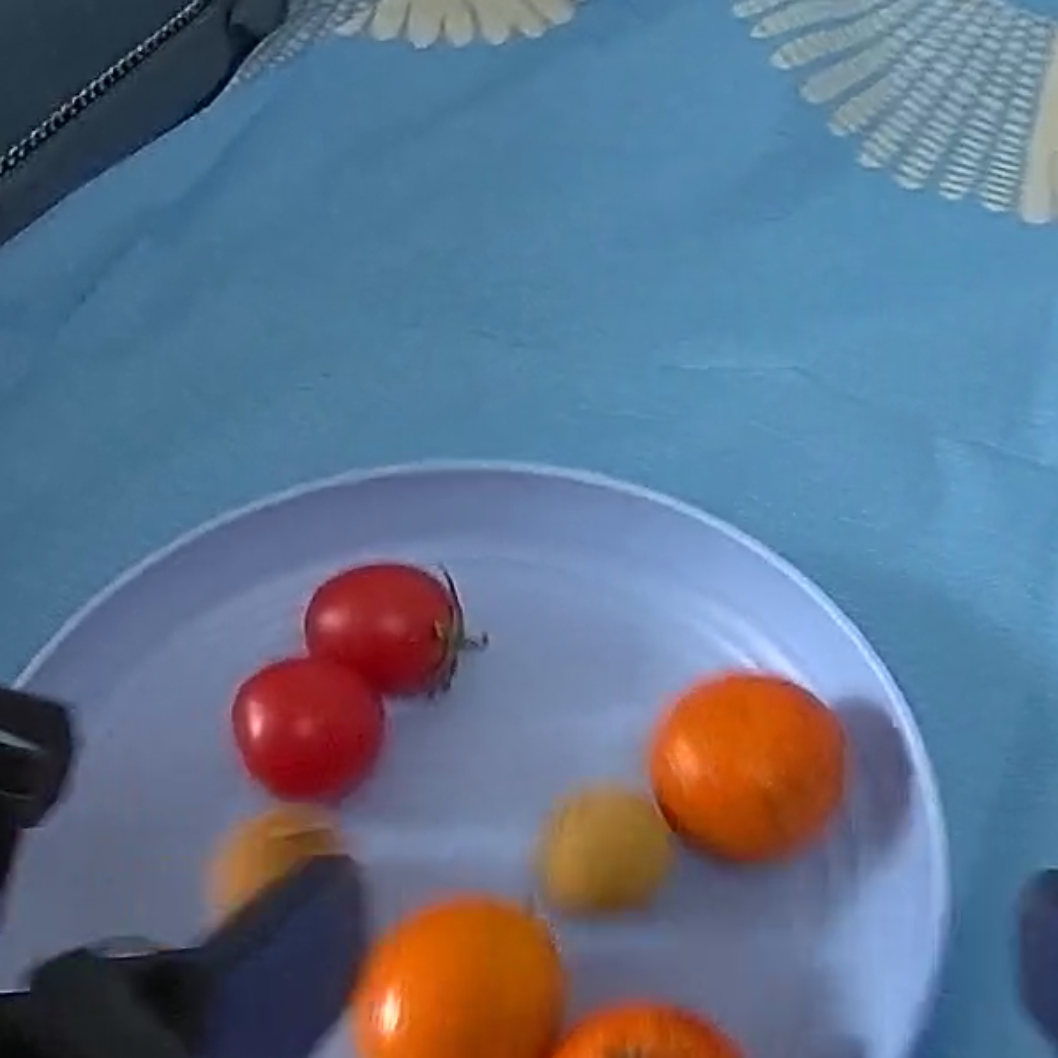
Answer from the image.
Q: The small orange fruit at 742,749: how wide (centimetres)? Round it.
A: 4 cm.
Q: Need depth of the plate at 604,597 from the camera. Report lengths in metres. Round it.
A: 0.30 m.
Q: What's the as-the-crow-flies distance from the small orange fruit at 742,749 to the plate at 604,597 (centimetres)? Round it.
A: 6 cm.
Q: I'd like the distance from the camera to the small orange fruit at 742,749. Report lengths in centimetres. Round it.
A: 25 cm.
